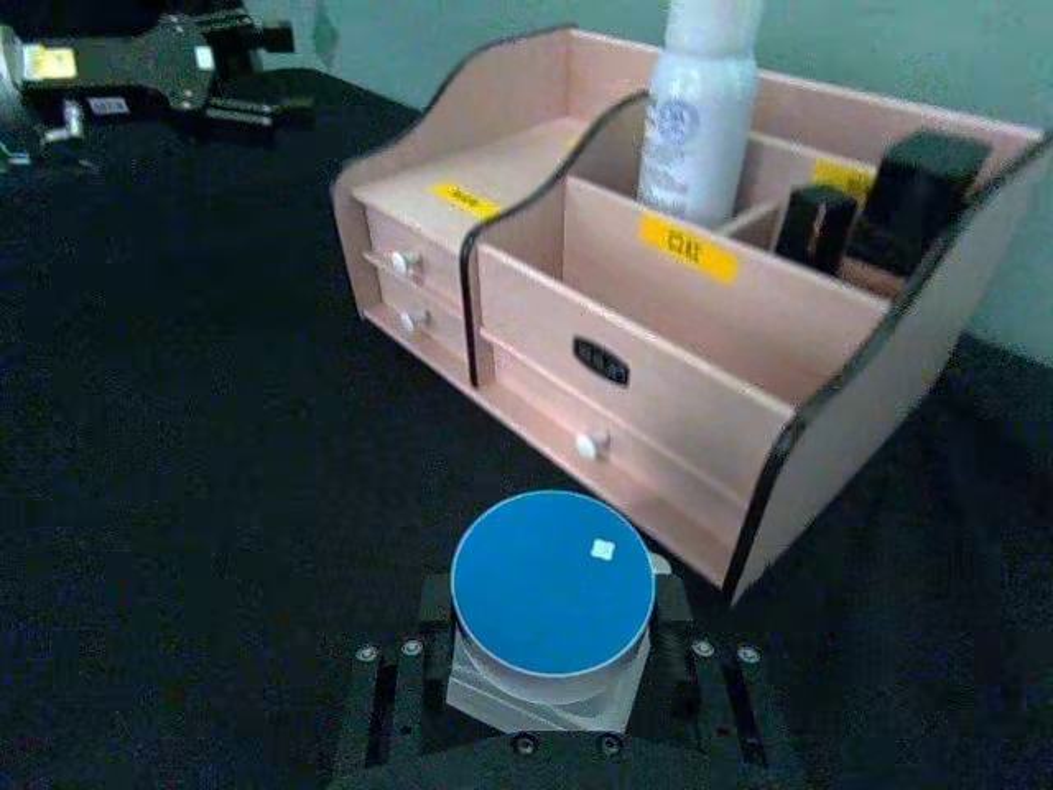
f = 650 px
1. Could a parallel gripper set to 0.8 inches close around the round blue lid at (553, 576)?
no
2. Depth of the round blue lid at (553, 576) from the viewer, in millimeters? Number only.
148
